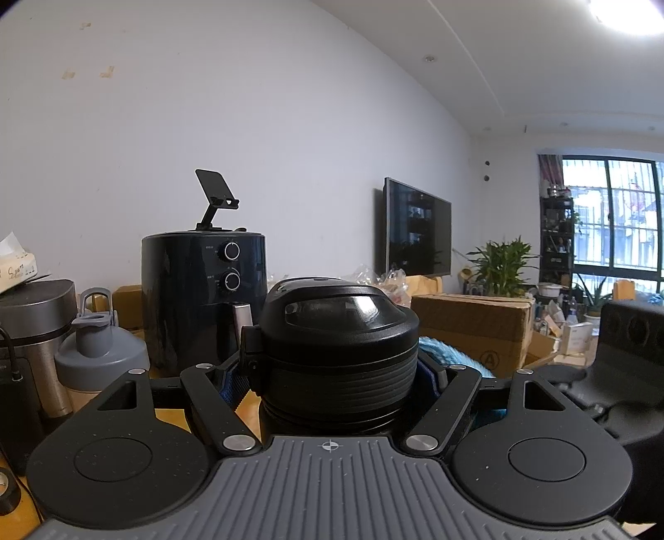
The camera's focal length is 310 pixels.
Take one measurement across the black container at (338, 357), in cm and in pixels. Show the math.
True size ≈ 6.5 cm
Edge pixels: (241, 359), (417, 351)
Size in pixels = sqrt((417 - 241)^2 + (359 - 351)^2) = 176 px
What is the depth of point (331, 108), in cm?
133.9
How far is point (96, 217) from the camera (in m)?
0.687
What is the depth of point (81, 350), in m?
0.177
